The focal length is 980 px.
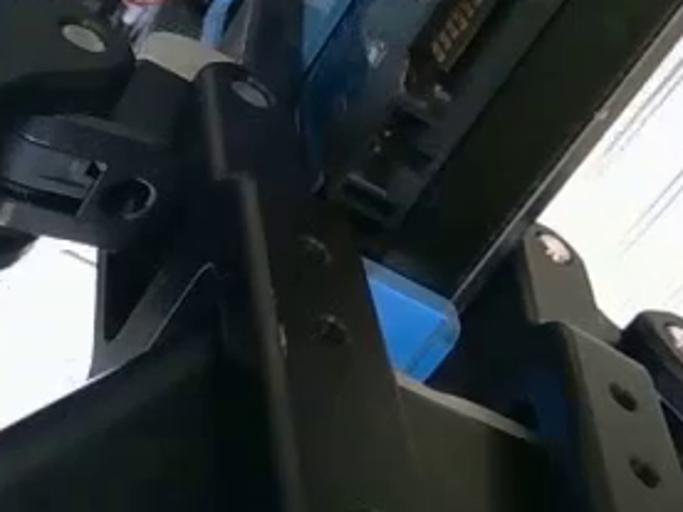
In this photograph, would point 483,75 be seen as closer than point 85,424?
No

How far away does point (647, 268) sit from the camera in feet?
1.660

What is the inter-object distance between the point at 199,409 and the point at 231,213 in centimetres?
2.0

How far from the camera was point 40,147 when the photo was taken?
0.099 meters

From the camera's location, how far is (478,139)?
0.112 meters

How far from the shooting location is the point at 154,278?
0.103m

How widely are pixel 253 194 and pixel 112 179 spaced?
1.9 cm

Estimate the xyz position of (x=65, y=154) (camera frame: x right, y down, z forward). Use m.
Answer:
(-0.029, -0.011, 0.100)

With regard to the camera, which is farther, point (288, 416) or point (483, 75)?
point (483, 75)

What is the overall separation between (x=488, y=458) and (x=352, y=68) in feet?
0.176

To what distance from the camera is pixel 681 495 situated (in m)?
0.090

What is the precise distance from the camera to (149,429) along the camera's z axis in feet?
0.251

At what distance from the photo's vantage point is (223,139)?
100mm

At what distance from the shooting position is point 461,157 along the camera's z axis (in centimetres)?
11.3

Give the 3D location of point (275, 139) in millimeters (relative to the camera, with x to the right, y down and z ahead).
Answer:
(-7, -13, 105)

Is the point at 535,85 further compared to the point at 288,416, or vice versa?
the point at 535,85

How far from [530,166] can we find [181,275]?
0.138 feet

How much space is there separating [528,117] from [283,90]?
3.4cm

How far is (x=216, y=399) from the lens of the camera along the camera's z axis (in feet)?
0.268

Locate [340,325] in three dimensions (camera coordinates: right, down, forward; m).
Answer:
(0.000, 0.006, 0.085)

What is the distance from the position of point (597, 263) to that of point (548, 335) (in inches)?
16.32
